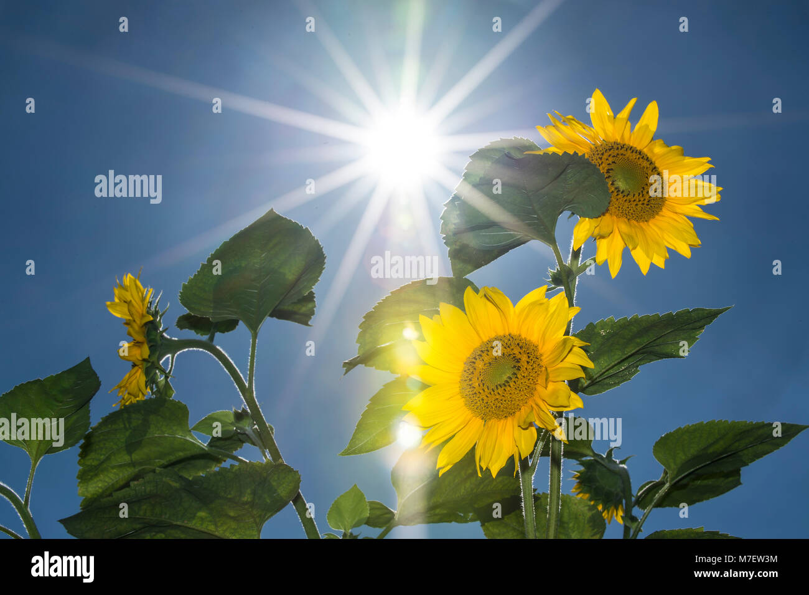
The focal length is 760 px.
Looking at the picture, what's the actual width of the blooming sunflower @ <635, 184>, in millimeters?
191
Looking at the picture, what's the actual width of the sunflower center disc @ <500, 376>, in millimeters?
67
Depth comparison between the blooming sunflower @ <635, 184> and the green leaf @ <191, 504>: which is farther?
blooming sunflower
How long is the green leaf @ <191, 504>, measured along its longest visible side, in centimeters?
20
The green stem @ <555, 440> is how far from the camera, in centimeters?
67
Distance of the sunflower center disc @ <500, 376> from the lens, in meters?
0.69
